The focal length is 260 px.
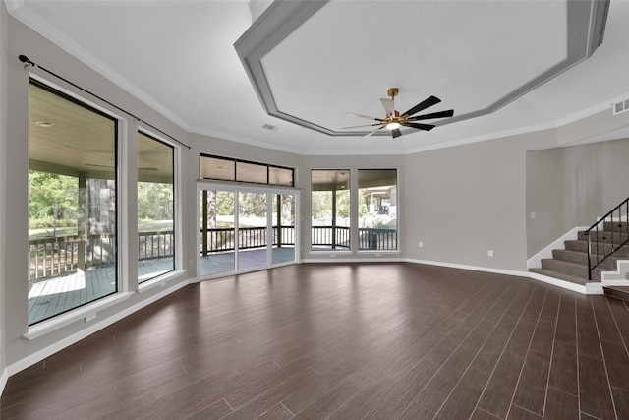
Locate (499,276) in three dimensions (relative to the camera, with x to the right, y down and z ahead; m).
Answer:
(3.81, 1.37, 5.30)

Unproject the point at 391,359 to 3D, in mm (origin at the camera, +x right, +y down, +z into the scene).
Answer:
(709, 1373, 2369)

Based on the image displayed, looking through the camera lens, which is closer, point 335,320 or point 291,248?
point 335,320

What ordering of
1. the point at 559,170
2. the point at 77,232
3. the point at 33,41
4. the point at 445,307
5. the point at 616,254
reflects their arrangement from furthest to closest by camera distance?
1. the point at 559,170
2. the point at 616,254
3. the point at 445,307
4. the point at 77,232
5. the point at 33,41

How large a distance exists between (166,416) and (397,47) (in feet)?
12.5

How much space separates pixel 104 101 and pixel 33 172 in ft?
3.77

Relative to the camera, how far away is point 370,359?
237cm

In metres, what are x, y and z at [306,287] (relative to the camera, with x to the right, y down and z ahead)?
(-0.15, 1.40, 4.63)

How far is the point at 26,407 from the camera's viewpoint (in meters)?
1.80

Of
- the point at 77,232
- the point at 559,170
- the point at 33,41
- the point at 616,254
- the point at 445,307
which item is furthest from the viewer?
the point at 559,170

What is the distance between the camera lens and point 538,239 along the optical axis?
5.35 m

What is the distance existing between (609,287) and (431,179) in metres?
3.60

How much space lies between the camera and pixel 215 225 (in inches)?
219

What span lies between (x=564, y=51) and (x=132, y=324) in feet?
19.5

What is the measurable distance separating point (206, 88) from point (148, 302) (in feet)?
10.9

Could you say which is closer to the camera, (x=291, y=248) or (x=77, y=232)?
(x=77, y=232)

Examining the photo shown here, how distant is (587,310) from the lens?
353 cm

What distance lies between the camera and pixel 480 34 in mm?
2609

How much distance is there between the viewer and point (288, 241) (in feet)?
22.8

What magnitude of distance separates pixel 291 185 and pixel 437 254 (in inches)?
163

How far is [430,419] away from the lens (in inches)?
66.3

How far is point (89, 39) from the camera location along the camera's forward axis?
267 centimetres

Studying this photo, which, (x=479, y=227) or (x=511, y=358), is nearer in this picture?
(x=511, y=358)
